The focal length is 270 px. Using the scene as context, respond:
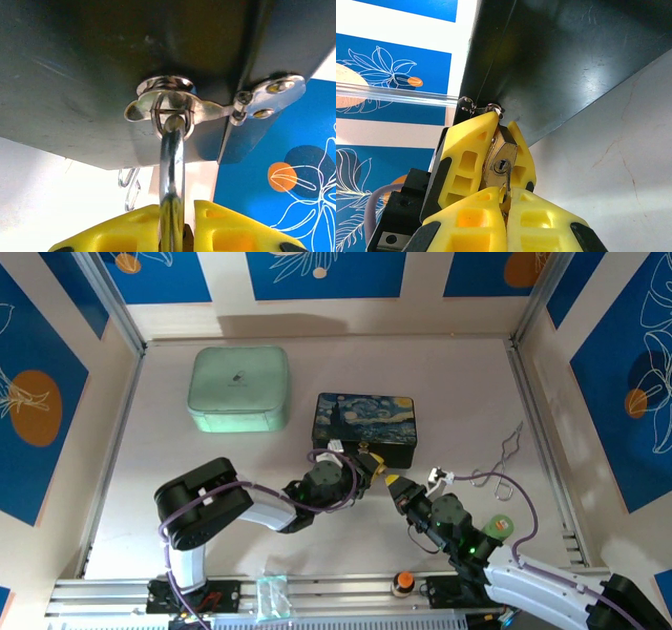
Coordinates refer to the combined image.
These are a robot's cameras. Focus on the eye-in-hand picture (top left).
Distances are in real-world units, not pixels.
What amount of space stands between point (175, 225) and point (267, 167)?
0.56 meters

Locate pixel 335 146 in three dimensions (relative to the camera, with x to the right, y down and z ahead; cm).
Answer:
(35.5, 4.2, 56.0)

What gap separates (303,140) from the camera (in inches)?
22.51

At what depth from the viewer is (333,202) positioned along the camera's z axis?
21.33 inches

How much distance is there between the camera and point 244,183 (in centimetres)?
57.3

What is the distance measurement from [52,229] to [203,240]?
0.606 ft

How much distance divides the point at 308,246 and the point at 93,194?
47.1 cm

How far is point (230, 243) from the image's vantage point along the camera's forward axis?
0.238 ft

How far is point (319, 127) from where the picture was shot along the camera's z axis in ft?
1.88

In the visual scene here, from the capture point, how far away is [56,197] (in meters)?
0.21

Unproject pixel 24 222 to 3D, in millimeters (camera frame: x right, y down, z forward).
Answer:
(-94, 64, 178)

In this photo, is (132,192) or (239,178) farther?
(239,178)

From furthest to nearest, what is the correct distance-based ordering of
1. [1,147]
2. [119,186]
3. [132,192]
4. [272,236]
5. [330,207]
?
1. [330,207]
2. [132,192]
3. [119,186]
4. [1,147]
5. [272,236]

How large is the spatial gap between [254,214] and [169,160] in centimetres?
55.5

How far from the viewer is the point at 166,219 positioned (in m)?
0.06

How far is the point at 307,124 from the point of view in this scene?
1.890 feet
